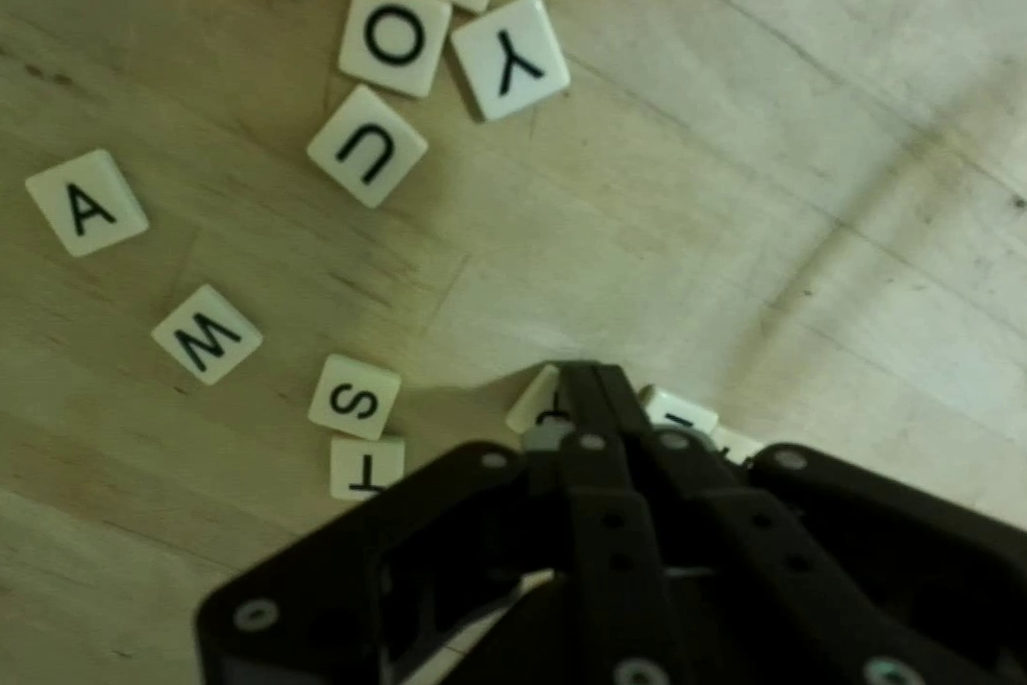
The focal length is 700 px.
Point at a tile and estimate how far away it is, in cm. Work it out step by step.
Position in the image: (82, 193)
Edge pixels: (49, 223), (127, 184)
Size in pixels = √((127 - 49)² + (223 - 184)²) = 87 px
Real size ≈ 2.0 cm
Depth = focal length × real size / size in pixels = 700 × 2.0 / 87 = 16.1 cm
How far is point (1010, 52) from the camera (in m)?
0.142
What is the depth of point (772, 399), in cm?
17.6
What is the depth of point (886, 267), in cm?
16.1
